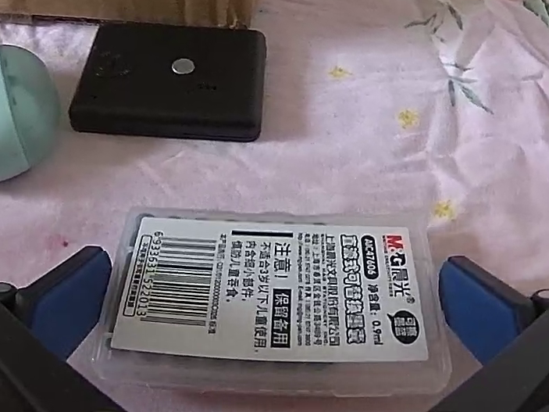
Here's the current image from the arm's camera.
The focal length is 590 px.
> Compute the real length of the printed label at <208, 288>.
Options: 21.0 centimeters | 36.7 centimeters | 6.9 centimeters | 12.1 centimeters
6.9 centimeters
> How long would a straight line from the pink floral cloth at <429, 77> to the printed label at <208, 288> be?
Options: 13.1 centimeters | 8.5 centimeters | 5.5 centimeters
13.1 centimeters
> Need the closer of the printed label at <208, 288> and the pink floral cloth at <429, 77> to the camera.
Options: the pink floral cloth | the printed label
the printed label
